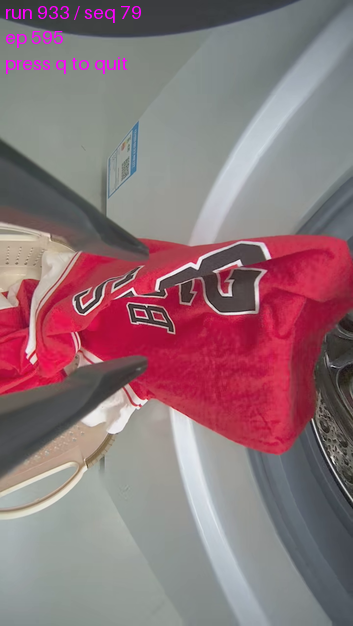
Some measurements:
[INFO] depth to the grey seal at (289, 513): 160 millimeters
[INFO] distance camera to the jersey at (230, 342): 167 millimeters
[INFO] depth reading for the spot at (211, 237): 214 millimeters
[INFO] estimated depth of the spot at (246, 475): 193 millimeters
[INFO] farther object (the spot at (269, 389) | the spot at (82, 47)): the spot at (82, 47)
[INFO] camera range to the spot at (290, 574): 157 millimeters
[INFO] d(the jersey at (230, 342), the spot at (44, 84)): 412 millimeters
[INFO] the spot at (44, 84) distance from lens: 301 millimeters
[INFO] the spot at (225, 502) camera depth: 206 millimeters
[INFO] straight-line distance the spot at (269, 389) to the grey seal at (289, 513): 92 millimeters
